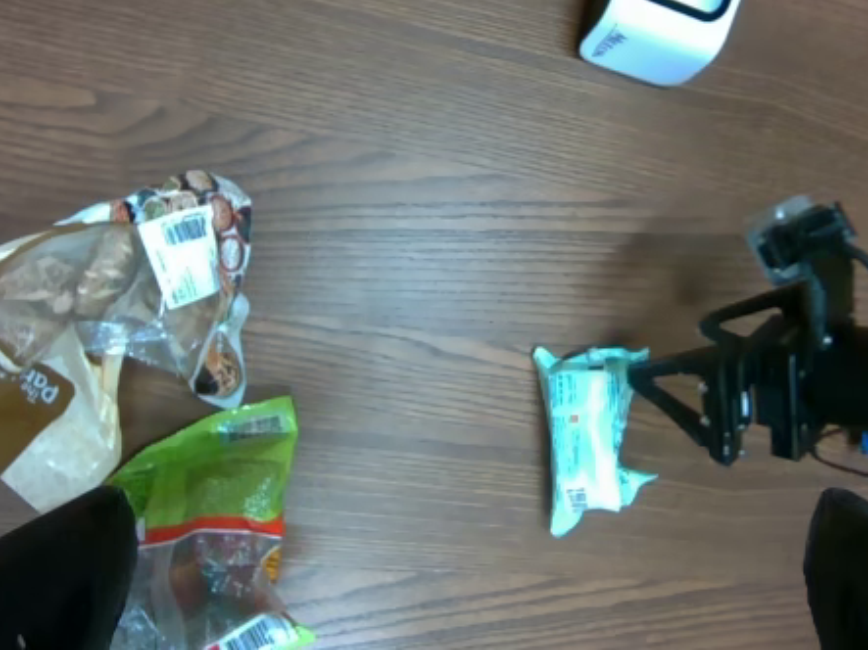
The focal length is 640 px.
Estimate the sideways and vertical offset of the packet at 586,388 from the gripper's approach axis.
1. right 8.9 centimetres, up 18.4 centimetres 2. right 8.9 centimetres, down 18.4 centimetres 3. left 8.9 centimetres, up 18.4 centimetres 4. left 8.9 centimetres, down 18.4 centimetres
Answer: 2
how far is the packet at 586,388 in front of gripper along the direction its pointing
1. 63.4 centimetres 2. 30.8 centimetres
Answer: 2
